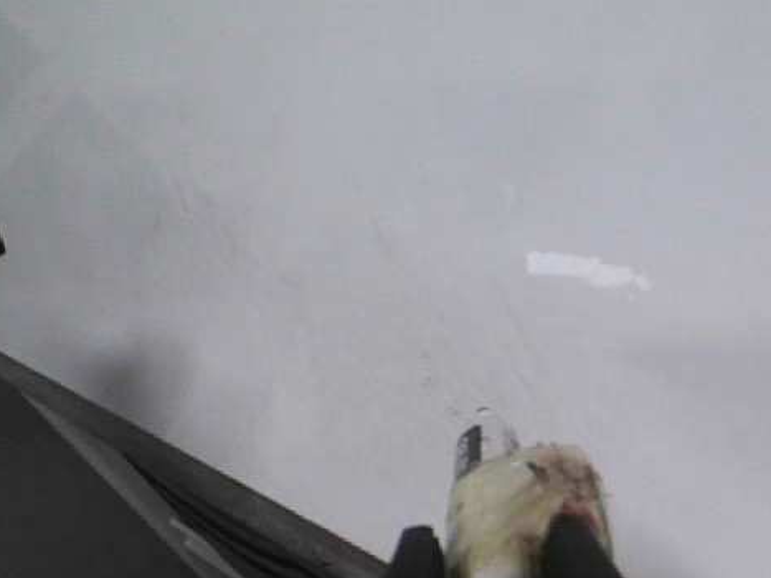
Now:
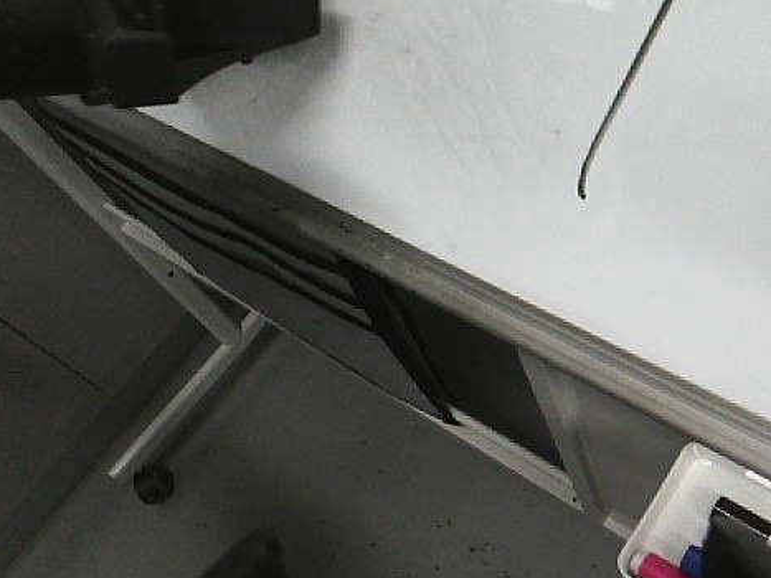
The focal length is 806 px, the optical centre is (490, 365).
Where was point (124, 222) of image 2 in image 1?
[187, 538]
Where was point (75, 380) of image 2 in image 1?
out of view
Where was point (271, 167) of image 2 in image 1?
[321, 517]
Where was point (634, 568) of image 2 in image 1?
out of view
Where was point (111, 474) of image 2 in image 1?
out of view
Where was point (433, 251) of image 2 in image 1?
out of view
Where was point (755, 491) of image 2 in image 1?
out of view
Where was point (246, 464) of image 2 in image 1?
out of view
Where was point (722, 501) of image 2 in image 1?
out of view
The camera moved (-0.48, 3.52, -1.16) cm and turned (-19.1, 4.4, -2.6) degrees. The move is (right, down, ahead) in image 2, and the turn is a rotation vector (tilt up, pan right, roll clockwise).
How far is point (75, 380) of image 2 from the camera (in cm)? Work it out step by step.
Same point in image 1: out of view, so can't triangulate
Depth ≈ 124.3 cm
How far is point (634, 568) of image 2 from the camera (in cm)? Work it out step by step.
Same point in image 1: out of view, so can't triangulate
Depth ≈ 42.6 cm
